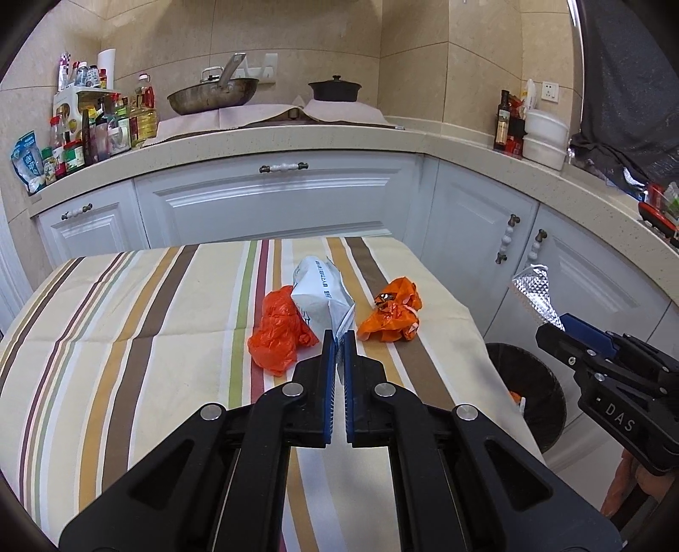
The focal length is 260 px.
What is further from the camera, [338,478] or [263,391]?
[263,391]

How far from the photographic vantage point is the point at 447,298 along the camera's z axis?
1.053ft

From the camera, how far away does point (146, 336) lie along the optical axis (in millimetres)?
233

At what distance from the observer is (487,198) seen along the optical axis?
1.725ft

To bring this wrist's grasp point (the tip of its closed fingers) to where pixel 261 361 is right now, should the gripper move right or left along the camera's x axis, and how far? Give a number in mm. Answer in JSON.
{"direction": "left", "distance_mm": 65}

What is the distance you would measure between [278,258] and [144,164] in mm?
432

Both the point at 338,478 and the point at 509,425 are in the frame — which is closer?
the point at 338,478

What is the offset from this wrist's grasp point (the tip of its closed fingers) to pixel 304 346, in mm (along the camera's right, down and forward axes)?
(-34, 33, 109)

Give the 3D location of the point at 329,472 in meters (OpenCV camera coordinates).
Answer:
(-0.008, 0.140, 0.147)

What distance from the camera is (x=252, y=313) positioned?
0.926ft

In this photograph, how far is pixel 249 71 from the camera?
0.761 m

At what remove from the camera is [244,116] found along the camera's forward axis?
0.554 m

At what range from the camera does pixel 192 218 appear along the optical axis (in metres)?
0.575

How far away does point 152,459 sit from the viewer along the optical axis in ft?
0.139

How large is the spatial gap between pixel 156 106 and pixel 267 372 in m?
1.186

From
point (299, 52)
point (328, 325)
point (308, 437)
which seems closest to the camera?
point (308, 437)

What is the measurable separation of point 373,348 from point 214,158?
0.543 metres

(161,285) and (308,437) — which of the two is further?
(161,285)

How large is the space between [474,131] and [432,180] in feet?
1.077

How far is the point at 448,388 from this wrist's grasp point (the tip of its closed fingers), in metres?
0.143

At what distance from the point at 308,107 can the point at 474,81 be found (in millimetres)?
603

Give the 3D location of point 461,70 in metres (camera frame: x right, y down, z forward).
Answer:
(0.415, -0.701, 0.624)

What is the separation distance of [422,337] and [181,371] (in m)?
0.246

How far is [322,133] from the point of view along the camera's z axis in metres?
0.563

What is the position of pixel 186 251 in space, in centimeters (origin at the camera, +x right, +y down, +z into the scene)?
(-26.6, -4.1, 39.4)

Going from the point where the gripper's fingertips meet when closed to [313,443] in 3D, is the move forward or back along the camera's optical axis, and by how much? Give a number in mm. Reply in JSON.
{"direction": "back", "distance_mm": 65}

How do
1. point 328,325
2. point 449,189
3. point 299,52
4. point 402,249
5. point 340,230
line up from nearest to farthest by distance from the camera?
point 328,325
point 402,249
point 449,189
point 340,230
point 299,52
